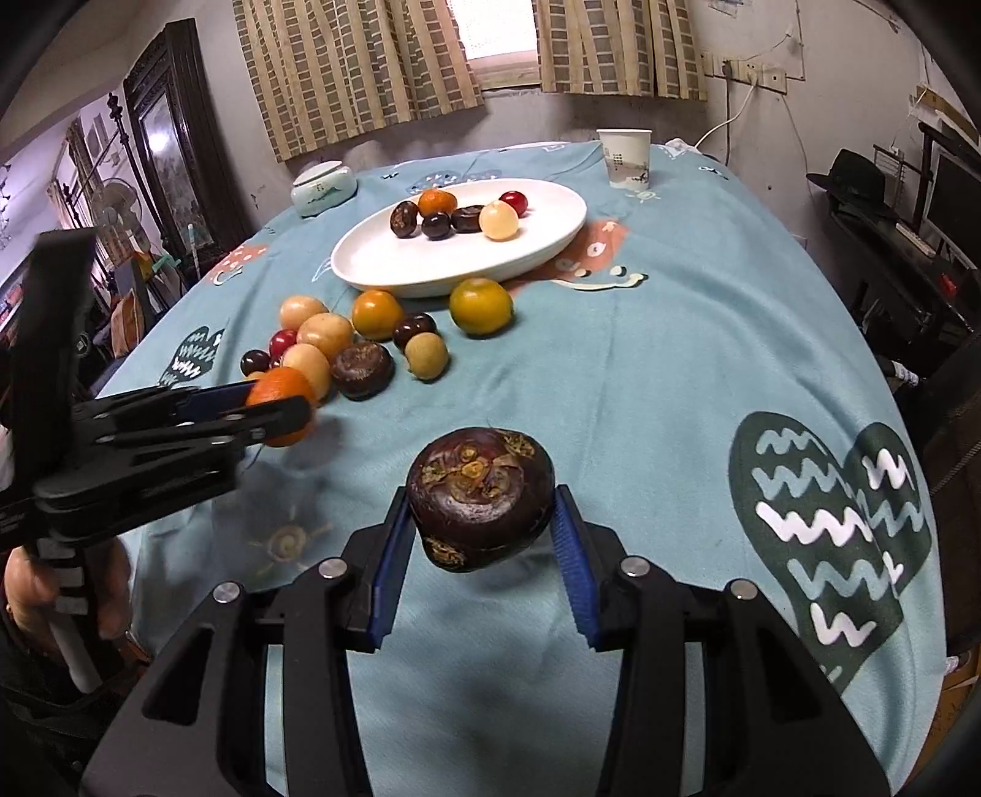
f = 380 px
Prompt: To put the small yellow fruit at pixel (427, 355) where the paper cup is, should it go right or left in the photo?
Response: right

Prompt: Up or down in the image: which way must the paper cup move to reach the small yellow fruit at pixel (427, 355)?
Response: down

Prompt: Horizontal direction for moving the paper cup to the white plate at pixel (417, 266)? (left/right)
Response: left

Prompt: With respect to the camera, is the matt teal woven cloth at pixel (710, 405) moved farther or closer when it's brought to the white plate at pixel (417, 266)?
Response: farther

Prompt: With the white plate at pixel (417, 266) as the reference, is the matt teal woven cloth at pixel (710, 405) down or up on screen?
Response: down

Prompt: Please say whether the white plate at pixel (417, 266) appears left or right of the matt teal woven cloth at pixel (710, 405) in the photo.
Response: left

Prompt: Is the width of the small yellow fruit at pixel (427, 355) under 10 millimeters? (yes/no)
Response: No

